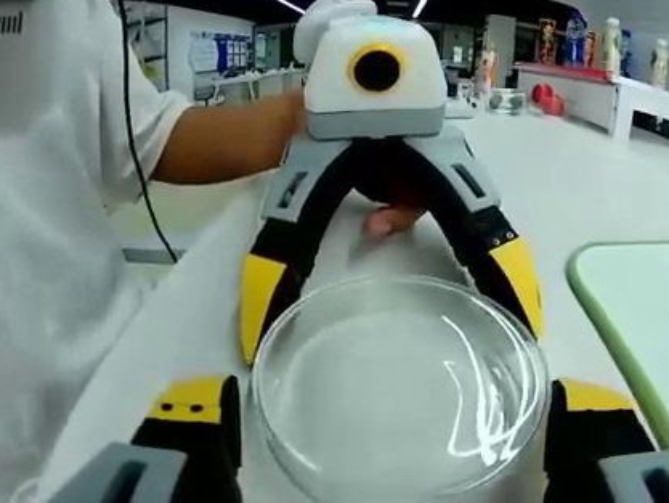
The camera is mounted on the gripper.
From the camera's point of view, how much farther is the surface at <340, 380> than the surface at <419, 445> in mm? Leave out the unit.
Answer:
29
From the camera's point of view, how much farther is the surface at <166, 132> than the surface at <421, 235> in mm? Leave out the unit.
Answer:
100
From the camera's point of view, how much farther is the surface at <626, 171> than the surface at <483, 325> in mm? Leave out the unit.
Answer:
223
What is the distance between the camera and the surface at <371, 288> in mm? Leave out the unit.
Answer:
156
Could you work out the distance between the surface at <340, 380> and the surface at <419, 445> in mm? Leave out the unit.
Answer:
42
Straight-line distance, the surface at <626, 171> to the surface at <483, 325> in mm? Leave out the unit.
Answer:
455
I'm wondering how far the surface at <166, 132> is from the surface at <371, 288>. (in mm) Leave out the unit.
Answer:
305
